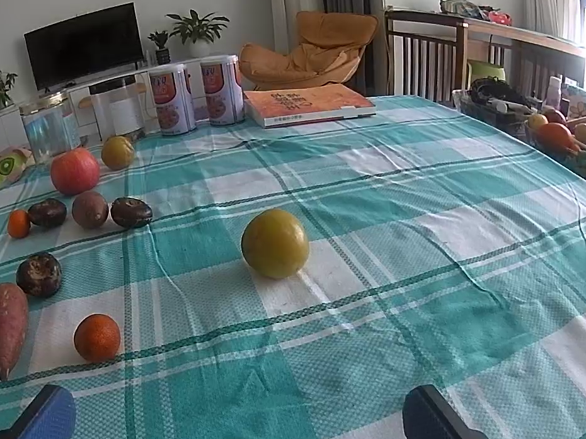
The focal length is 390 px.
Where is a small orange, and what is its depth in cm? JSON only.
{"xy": [96, 338], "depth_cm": 23.3}
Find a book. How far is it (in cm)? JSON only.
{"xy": [275, 108], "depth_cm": 59.9}
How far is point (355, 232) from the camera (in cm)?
33.2
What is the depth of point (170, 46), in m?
2.51
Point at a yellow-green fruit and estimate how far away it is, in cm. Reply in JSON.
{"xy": [275, 242], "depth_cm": 27.2}
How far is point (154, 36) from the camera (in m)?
2.43
